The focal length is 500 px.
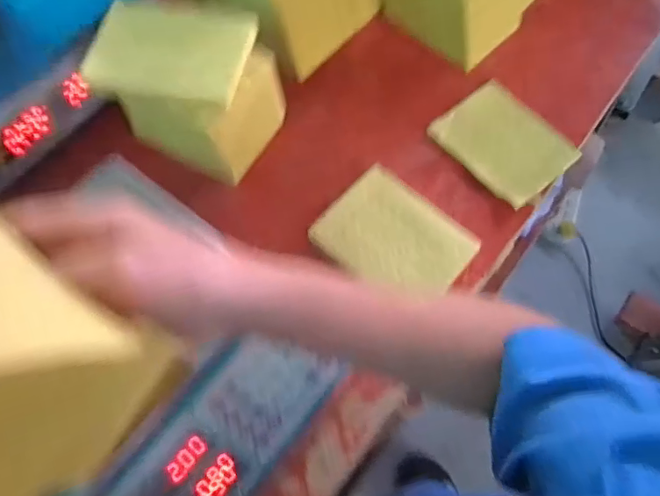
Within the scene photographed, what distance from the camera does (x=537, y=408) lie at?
0.293m

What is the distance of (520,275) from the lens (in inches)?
57.84

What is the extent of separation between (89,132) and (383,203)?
42.4 cm

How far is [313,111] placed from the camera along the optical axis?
66.2 cm

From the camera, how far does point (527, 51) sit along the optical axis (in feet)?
2.272

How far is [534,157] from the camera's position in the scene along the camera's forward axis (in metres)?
0.592

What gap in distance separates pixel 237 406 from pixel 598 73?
595 mm

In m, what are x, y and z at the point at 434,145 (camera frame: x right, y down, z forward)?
(0.135, -0.131, 0.621)

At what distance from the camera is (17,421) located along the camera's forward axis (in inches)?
14.02

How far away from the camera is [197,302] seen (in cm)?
27.5

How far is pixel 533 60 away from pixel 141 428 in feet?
2.176

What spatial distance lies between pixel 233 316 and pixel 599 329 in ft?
4.497

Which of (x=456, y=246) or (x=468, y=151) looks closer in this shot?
(x=456, y=246)

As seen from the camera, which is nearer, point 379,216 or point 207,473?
point 207,473

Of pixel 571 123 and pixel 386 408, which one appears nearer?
pixel 386 408

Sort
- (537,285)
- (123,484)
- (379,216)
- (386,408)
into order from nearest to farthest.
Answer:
(123,484), (386,408), (379,216), (537,285)

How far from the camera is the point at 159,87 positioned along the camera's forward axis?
60.0 centimetres

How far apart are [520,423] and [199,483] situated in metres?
0.296

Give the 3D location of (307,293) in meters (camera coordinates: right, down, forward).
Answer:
(-0.011, 0.027, 0.304)

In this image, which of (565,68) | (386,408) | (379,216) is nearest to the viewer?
(386,408)

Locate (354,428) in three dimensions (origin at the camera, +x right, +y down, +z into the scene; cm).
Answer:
(2.7, 18.2, 51.0)

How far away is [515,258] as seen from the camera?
1.070 meters

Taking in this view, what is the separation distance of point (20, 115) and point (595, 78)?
710 mm
